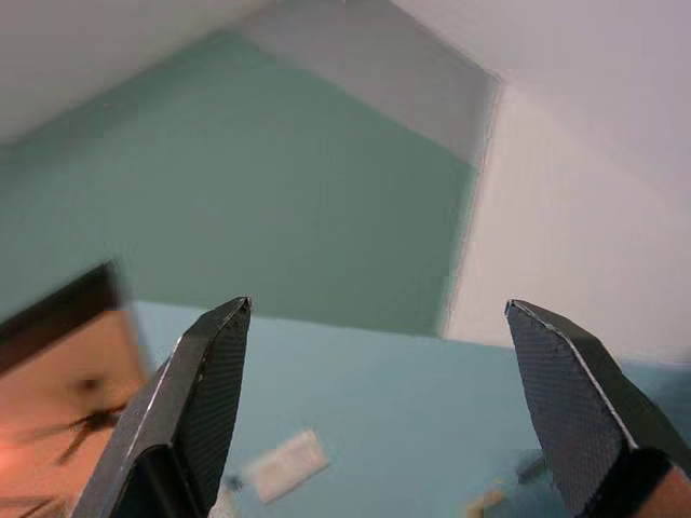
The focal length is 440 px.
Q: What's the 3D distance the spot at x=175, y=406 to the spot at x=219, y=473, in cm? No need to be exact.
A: 2 cm
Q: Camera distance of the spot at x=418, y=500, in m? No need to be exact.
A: 0.84 m
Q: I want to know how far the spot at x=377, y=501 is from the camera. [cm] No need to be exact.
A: 86 cm
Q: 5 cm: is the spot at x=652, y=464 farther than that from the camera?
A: yes
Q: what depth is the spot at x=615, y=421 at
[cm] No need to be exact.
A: 7 cm
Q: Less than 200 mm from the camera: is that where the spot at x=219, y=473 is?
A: yes
